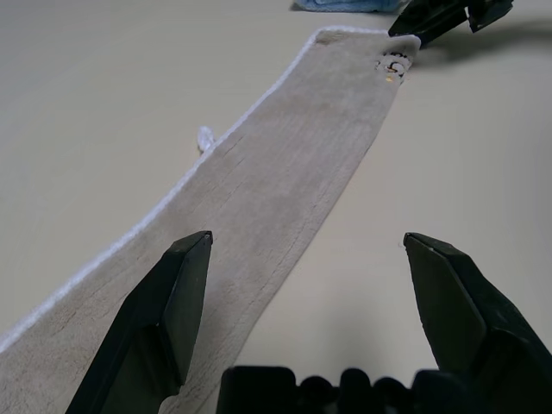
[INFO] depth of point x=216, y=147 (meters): 0.305
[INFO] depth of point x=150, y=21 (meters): 0.531
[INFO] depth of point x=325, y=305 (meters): 0.202
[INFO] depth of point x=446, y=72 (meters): 0.362
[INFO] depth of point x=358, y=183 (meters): 0.263
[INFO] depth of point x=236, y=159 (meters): 0.289
